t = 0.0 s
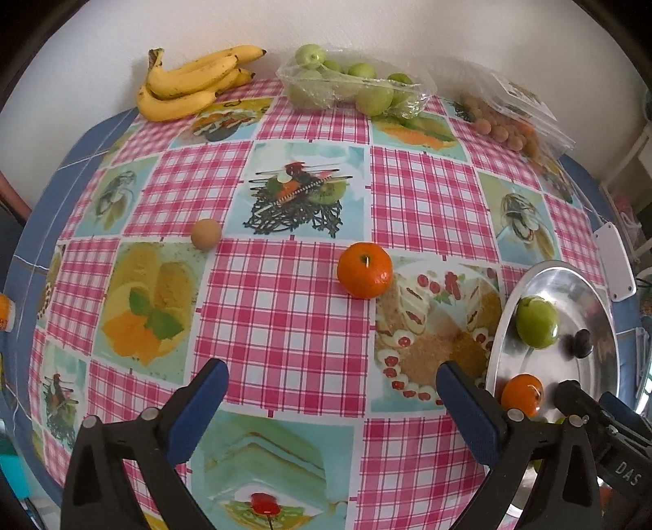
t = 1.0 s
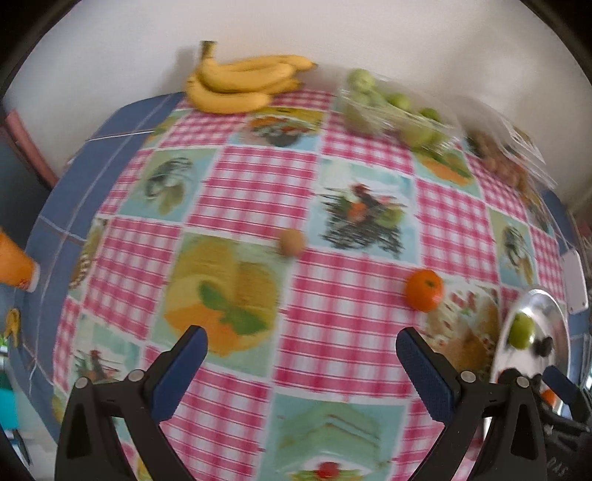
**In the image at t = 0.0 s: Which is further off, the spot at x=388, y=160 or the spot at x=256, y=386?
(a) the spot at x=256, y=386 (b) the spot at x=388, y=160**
b

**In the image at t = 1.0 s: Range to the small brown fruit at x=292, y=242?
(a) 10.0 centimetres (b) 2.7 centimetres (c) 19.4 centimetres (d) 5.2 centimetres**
c

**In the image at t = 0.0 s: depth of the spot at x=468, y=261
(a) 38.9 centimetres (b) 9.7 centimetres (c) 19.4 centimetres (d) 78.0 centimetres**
c

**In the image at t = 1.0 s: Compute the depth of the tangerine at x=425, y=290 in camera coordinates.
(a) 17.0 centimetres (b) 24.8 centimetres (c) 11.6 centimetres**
a

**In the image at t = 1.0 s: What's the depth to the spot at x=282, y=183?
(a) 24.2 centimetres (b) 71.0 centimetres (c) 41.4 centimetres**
a

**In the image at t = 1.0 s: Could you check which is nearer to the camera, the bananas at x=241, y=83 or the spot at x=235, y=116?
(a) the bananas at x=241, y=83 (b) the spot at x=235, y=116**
a

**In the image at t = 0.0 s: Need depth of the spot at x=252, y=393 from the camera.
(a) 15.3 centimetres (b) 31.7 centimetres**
a

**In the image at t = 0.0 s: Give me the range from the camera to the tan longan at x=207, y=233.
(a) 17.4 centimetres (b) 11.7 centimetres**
a

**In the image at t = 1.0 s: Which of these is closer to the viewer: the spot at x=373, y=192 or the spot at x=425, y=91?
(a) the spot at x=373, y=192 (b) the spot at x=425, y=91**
a

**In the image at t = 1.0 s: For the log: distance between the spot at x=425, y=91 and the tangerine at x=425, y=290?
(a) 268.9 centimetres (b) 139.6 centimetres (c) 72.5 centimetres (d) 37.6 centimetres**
d

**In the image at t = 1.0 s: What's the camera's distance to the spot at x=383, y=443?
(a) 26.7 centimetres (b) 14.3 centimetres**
b

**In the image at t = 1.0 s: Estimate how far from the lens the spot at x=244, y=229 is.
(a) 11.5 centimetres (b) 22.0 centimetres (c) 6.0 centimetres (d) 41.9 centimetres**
b

